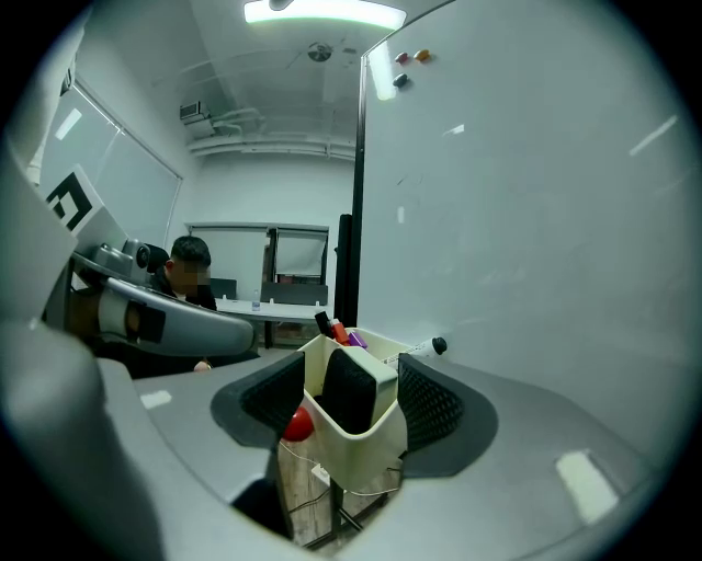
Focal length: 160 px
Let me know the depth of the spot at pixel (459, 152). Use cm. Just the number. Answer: 12.5
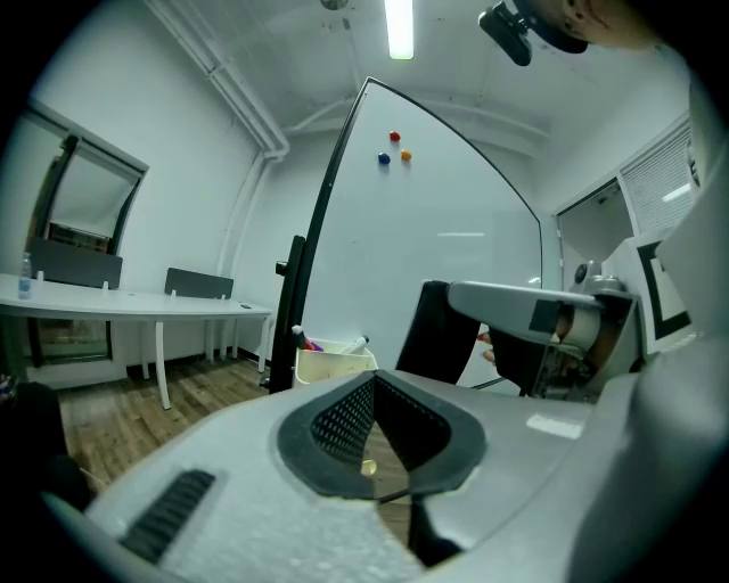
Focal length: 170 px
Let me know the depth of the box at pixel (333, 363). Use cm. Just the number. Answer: 24.6
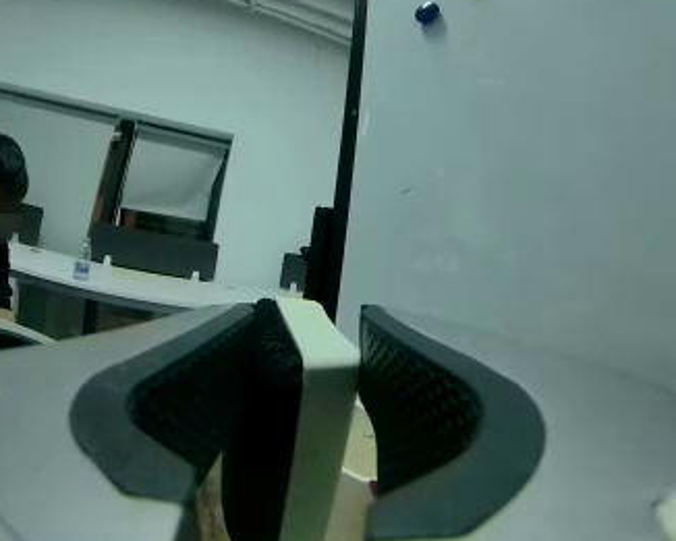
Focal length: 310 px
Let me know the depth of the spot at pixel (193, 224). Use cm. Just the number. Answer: 217.4
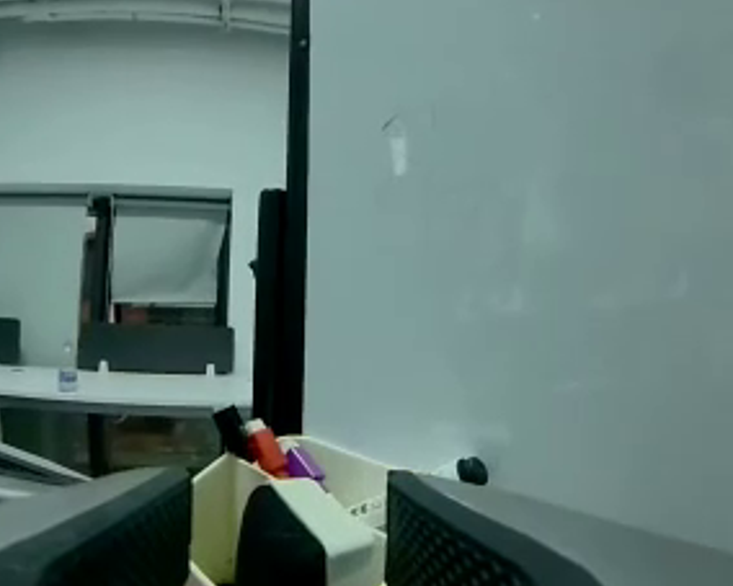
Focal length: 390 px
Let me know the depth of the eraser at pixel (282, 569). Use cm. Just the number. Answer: 11.0
